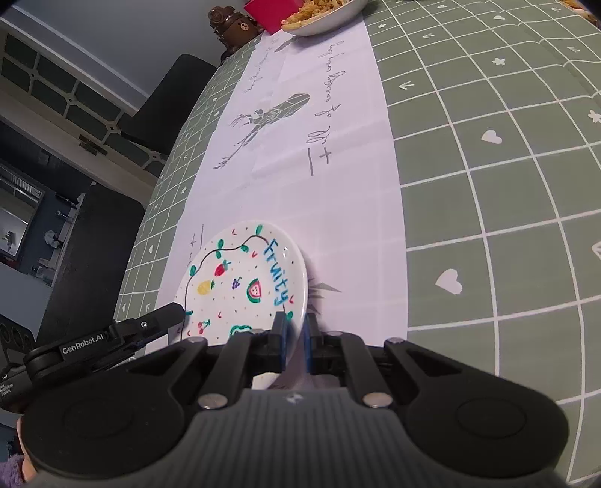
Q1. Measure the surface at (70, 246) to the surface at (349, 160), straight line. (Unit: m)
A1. 0.604

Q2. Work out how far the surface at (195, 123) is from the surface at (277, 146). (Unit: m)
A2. 0.366

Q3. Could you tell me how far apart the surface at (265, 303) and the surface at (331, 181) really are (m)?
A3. 0.108

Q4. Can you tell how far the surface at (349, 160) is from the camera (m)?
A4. 0.215

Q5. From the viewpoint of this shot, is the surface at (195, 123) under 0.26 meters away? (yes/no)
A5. no

